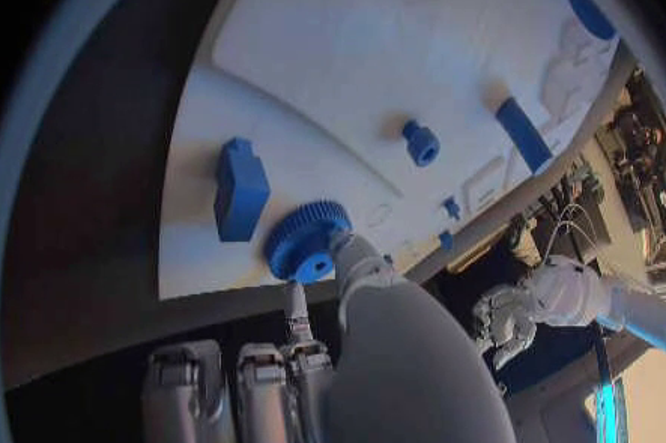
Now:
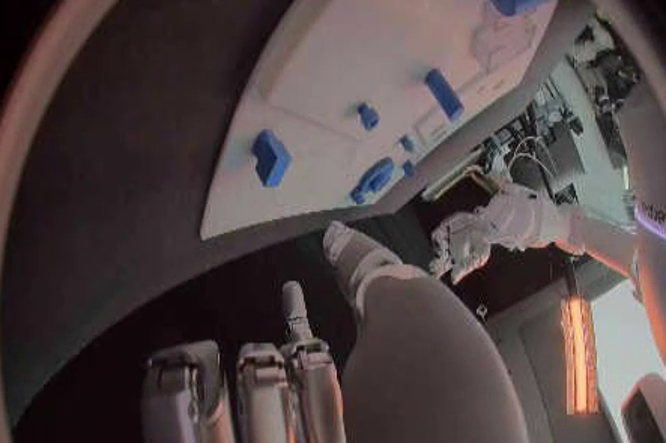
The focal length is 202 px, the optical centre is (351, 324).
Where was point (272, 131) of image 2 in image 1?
[250, 144]
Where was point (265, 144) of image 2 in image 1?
[226, 159]
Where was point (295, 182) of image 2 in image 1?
hidden
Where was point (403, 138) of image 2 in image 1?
[448, 201]
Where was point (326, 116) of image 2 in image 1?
[349, 126]
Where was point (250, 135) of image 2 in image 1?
[211, 144]
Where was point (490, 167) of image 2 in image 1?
[518, 241]
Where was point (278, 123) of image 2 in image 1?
[259, 130]
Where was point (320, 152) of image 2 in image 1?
[340, 198]
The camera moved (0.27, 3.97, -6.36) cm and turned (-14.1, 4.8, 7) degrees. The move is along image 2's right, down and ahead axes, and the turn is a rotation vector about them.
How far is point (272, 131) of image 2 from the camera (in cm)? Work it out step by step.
Same point in image 1: (250, 144)
Lens distortion: too large to triangulate
Depth ≈ 10.4 cm
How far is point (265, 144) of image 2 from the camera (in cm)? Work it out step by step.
Same point in image 1: (226, 159)
Lens distortion: too large to triangulate
Depth ≈ 9.9 cm
